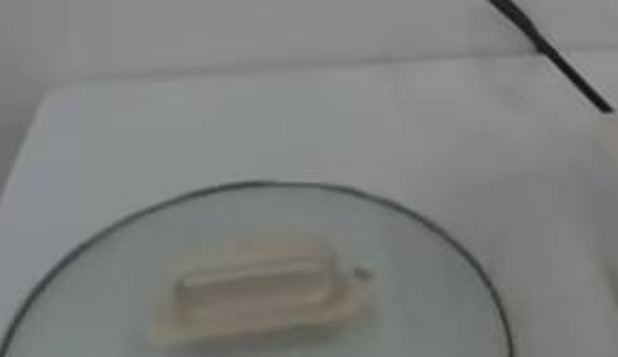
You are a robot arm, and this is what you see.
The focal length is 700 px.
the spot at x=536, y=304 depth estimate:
39.3cm
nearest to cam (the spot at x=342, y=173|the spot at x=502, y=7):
the spot at x=342, y=173
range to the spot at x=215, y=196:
48.2cm
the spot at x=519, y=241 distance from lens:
43.8cm
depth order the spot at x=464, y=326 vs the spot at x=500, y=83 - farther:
the spot at x=500, y=83
